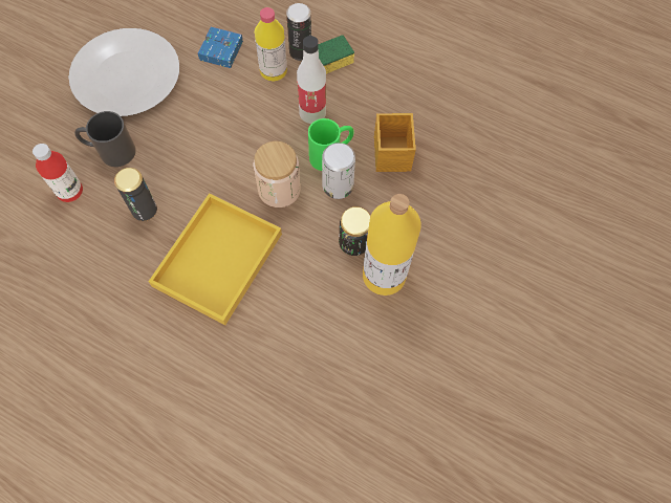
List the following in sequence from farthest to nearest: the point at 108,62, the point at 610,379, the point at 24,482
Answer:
the point at 108,62 > the point at 610,379 > the point at 24,482

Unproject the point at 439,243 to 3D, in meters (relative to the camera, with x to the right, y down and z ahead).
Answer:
(0.215, -0.016, 1.386)

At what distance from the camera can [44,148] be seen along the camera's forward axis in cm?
128.3

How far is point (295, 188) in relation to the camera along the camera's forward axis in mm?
1370

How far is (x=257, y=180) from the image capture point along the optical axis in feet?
4.424

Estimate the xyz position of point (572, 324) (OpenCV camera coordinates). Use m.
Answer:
(0.465, 0.143, 1.319)

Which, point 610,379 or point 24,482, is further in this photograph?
point 610,379

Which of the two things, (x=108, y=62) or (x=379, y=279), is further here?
(x=108, y=62)

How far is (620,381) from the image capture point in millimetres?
1274

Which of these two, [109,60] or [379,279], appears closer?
[379,279]

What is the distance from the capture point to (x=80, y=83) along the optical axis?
1519 millimetres

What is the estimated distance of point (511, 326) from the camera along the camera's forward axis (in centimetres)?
131.5

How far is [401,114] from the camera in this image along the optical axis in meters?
1.410

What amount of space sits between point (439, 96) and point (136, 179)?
70.0 cm

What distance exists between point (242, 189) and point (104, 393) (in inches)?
19.45

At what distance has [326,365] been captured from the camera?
4.198 feet

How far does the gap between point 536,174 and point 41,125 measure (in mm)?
1092

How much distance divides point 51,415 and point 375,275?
0.650 meters

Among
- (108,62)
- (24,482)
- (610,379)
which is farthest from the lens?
(108,62)

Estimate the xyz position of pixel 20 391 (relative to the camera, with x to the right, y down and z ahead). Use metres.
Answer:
(-0.586, 0.260, 1.252)

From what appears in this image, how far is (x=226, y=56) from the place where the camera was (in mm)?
1543

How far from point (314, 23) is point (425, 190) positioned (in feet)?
1.692

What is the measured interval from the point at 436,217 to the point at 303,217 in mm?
279
